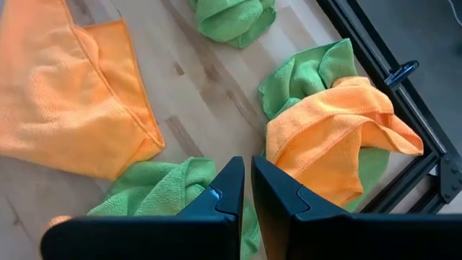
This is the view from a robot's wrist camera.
1. Alignment to the lime green towel at pixel 307,74, two components please: lateral and vertical.
right 10.8 centimeters, then up 0.7 centimeters
2. Measure the sideways offset of the orange towel at pixel 79,128 from the jaws.
left 18.6 centimeters
3. For this image, determine the depth of the lime green towel at pixel 307,74.
36.1 centimeters
4. What distance separates the orange towel at pixel 79,128 from the camera?
27.2 centimeters
